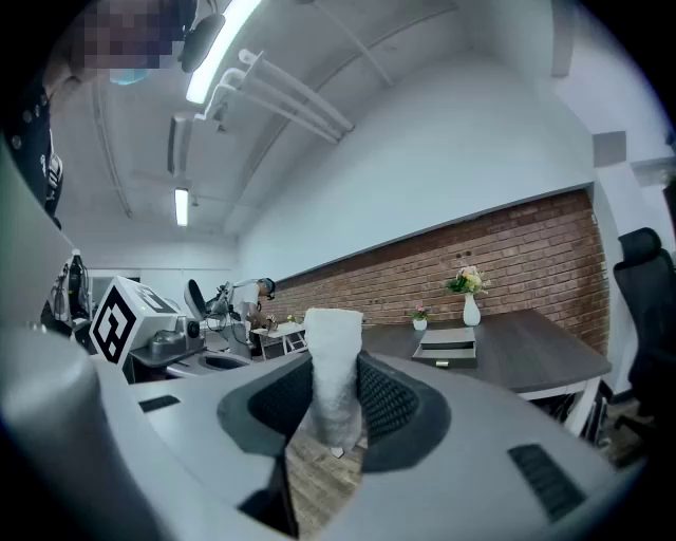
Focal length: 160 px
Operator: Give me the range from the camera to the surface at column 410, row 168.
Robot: 40.8 inches from the camera.
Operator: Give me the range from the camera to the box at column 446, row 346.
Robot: 22.2 inches from the camera.
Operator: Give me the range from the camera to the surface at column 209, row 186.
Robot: 81.0 inches from the camera.
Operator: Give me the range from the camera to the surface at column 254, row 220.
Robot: 115.9 inches from the camera.
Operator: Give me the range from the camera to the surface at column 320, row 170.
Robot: 65.9 inches from the camera.
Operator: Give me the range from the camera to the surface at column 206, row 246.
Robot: 121.3 inches from the camera.
